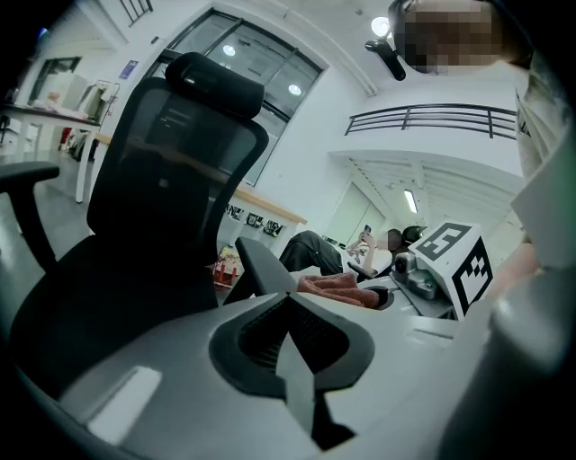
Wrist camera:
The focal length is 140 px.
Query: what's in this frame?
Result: A fisheye view of a bright, white-walled indoor space with a black mesh office chair on the left, a person leaning back in the background, a white block with black marker patterns, and another person close by on the right.
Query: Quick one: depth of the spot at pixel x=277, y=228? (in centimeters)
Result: About 260.0 centimetres.
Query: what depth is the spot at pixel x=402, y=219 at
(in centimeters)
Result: Estimated at 480.1 centimetres.
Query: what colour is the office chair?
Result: The office chair is black.
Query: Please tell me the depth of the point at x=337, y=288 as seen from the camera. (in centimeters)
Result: Approximately 13.0 centimetres.
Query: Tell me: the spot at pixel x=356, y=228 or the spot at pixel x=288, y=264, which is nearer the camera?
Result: The spot at pixel x=288, y=264, I think.
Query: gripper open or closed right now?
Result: Looks closed, tips together.
